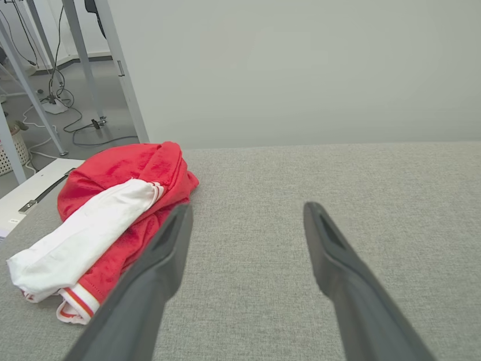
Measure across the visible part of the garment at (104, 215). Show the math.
Physical span ~ 19.8 cm
Opposite edges: (34, 301), (166, 142)
Span in the image = sqrt((166 - 34)**2 + (301 - 142)**2) = 207 px
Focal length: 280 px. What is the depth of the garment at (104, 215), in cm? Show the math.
Depth = focal length * physical span / span in the image = 280 * 19.8 / 207 = 26.8 cm
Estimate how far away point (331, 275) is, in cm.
7.9
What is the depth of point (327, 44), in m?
0.543
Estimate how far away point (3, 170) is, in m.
1.172
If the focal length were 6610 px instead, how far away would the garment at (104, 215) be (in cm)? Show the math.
Depth = focal length * physical span / span in the image = 6610 * 19.8 / 207 = 632.3 cm
